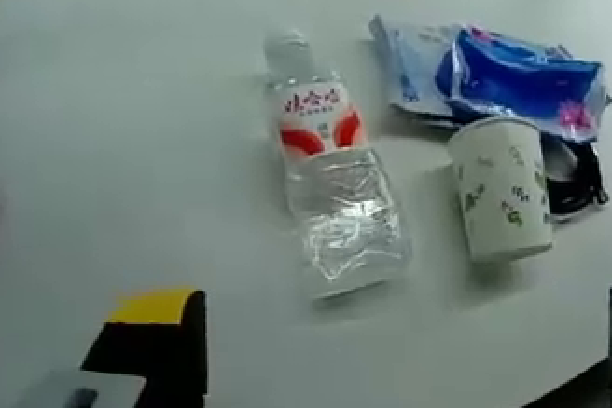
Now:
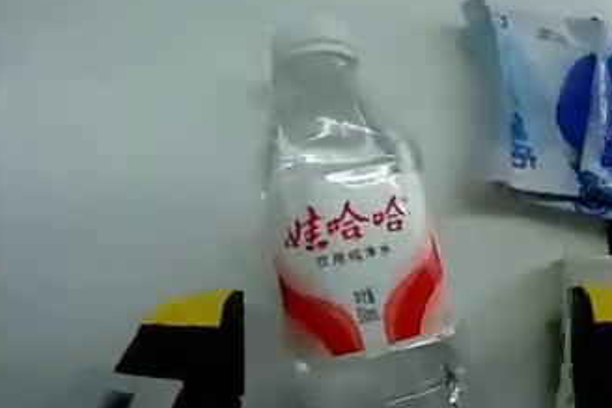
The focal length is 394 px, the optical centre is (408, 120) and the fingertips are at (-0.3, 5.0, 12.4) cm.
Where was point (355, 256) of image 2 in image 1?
[317, 111]
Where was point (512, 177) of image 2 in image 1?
[402, 103]
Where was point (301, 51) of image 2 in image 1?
[279, 43]
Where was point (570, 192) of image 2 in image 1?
[444, 114]
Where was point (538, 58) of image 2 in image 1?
[421, 50]
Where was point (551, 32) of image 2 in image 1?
[430, 36]
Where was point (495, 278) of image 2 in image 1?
[408, 171]
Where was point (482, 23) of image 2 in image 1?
[381, 34]
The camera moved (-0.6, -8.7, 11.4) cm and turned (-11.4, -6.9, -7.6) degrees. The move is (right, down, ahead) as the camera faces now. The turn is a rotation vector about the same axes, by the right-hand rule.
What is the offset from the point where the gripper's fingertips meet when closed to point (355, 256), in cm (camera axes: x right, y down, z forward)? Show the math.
In image 1: (317, 111)
Lens distortion: small
Corrected for the turn = (317, 111) rotated by (11.4, 6.9, 7.6) degrees = (371, 23)
Shift in y = 23 − 256 = -233 px
Pixels from centre = 23 − 120 = -97 px
Depth = (focal length × move down − pixels from centre × move ahead) / shift = (394 × (-8.7) − (-97) × 11.4) / (-233) = (-3427.8 − (-1105.8)) / (-233) = -2322 / (-233) = 10.0 cm
Right of the camera ≈ -1.4 cm
Down from the camera ≈ 3.6 cm
From the fingertips = (right, down, depth) − fingertips = (-1.4, 3.6, 10.0) − (-0.3, 5.0, 12.4) = (-1.1, -1.4, -2.4) cm
Between the fingers? maybe
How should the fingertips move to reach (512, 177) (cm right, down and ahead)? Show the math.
In image 1: (402, 103)
Lens distortion: small
Corrected for the turn = (402, 103) rotated by (11.4, 6.9, 7.6) degrees = (458, 25)
Shift in y = 25 − 177 = -152 px
Pixels from centre = 25 − 120 = -95 px
Depth = (focal length × move down − pixels from centre × move ahead) / shift = (394 × (-8.7) − (-95) × 11.4) / (-152) = (-3427.8 − (-1083)) / (-152) = -2344.8 / (-152) = 15.4 cm
Right of the camera = (x − centre x) × depth / focal length = (512 − 408) × 15.4 / 394 = 4.1 cm
Down from the camera = (y − centre y) × depth / focal length = (177 − 120) × 15.4 / 394 = 2.2 cm
From the fingertips = (right, down, depth) − fingertips = (4.1, 2.2, 15.4) − (-0.3, 5.0, 12.4) = (4.4, -2.8, 3.0) cm
Between the fingers? no
